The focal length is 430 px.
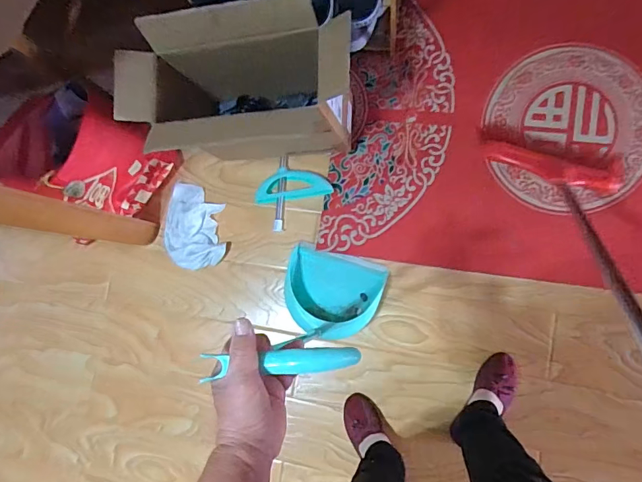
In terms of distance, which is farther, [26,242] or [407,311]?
[26,242]

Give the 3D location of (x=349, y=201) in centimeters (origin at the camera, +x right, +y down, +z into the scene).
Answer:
(7.4, -10.3, 113.9)

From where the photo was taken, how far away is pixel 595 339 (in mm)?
1025

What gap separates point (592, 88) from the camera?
1.049m

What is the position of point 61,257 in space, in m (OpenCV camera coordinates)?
(-0.741, 0.046, 1.208)

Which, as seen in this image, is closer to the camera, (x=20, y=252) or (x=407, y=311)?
(x=407, y=311)

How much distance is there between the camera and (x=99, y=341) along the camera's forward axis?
1.192 m

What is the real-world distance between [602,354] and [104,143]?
1.265 meters

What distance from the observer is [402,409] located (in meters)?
1.078

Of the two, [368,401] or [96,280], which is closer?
[368,401]

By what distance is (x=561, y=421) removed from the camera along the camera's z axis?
103.4cm

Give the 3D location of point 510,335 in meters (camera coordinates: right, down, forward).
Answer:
(0.469, 0.235, 1.082)

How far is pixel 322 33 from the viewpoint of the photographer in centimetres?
79.3

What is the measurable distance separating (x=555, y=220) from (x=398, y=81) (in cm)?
51.7

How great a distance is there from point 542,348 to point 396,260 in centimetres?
40.5

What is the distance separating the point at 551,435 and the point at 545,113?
0.771 m

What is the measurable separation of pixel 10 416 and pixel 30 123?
0.852 m

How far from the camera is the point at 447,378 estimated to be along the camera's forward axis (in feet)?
3.541

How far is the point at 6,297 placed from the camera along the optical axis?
1.230m

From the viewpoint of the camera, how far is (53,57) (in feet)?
3.310

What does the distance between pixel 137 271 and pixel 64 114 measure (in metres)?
0.433
